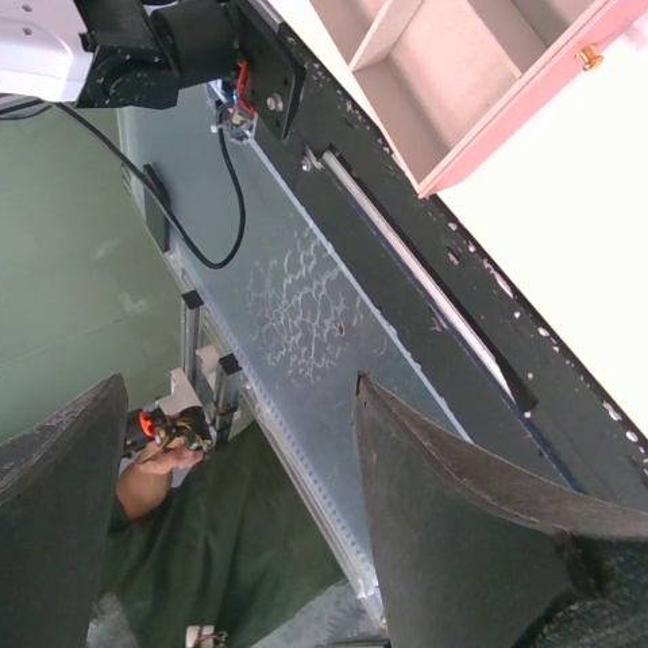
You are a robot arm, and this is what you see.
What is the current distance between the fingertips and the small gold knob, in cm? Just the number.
19.5
